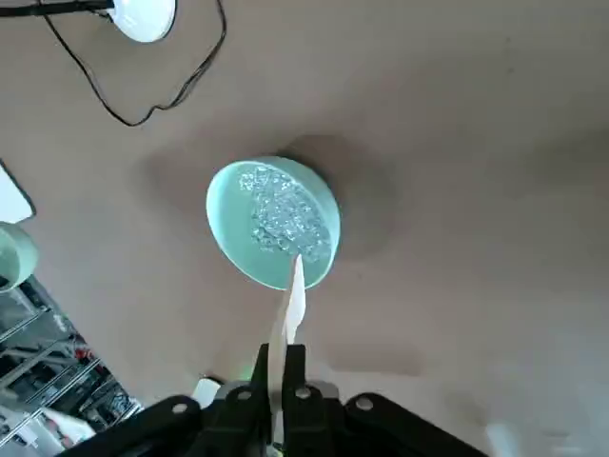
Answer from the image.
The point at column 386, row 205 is 0.0 cm above the tabletop.
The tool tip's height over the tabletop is 35.5 cm.
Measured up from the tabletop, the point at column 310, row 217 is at 4.2 cm.
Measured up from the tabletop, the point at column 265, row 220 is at 4.5 cm.
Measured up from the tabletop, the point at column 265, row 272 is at 9.4 cm.
